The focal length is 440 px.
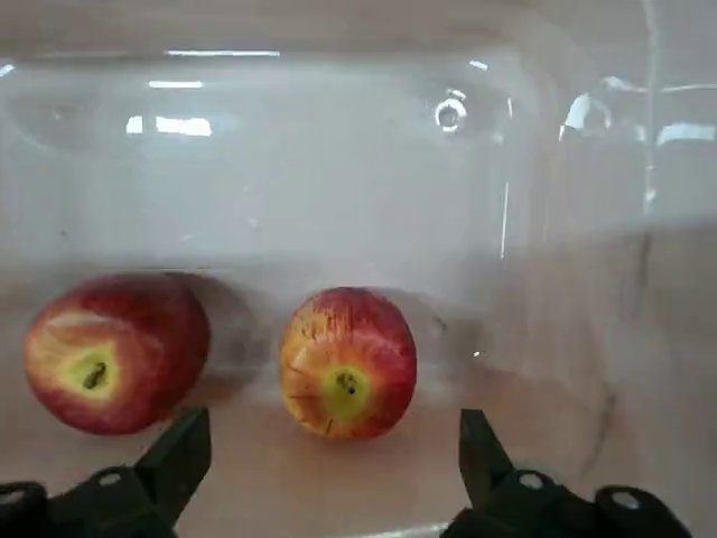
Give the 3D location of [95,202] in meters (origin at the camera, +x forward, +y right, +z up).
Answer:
(0.238, -0.146, 0.040)

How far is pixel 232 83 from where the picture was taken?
22.3 cm

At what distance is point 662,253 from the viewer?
0.437 ft

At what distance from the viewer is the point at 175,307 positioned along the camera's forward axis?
0.208 m

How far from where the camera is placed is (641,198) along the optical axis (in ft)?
0.467

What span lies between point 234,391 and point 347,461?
3.42 inches

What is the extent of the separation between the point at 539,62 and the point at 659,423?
0.162 metres

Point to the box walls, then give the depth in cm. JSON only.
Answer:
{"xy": [337, 168], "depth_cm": 23.0}

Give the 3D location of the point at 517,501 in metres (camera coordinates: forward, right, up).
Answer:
(0.090, 0.033, -0.047)

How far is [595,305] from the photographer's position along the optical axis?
0.169 meters

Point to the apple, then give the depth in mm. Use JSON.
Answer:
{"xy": [346, 360], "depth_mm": 183}

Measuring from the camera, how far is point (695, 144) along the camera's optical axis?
122mm

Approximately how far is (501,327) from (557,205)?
7.2cm

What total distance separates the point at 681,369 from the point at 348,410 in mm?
120

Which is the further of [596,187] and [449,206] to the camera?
[449,206]

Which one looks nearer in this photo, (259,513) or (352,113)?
(259,513)

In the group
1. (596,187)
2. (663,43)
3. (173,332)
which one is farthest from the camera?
(173,332)

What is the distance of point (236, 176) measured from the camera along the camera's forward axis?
0.763 ft

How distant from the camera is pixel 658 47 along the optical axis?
0.129 meters
